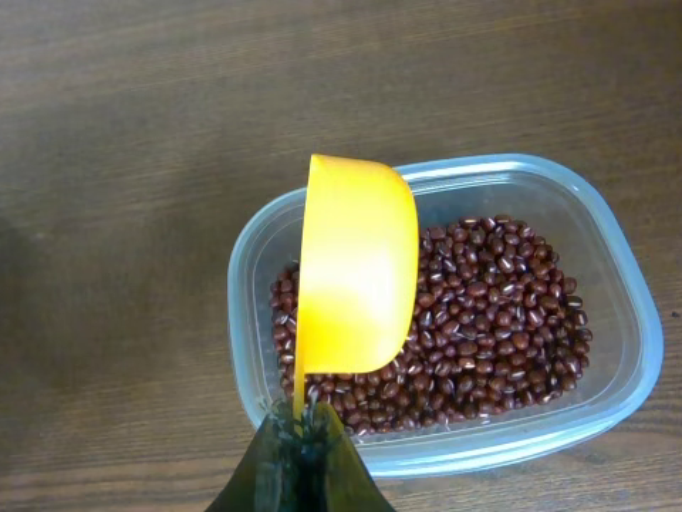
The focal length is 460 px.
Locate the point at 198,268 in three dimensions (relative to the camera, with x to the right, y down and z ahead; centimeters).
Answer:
(-8.5, 0.7, 26.7)

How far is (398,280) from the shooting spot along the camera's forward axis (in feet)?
0.367

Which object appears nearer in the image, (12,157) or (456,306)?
(456,306)

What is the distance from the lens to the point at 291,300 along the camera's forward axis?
0.693 ft

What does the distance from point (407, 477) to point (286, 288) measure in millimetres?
94

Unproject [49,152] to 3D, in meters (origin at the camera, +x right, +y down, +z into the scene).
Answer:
(-0.199, -0.070, 0.299)

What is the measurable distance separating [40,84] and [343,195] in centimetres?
32.3

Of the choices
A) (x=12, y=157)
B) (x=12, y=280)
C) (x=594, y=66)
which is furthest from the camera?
(x=594, y=66)

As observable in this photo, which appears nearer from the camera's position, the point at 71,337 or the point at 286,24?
the point at 71,337

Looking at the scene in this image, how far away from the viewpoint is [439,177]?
0.667 feet

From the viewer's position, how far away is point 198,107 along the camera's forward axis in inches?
12.28

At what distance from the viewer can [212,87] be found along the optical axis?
31.8cm

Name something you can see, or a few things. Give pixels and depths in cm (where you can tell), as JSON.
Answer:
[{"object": "small dark reddish-brown beans", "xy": [498, 320], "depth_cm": 20.6}, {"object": "yellow plastic scoop", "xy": [355, 270], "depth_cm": 10.9}, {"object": "clear rounded-rectangle plastic container", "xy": [637, 306]}]

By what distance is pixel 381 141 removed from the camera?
0.299m

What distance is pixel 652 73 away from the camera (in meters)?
0.319

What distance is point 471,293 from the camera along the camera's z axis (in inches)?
8.30

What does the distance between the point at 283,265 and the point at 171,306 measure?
87 millimetres

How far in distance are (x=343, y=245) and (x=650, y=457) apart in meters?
0.215
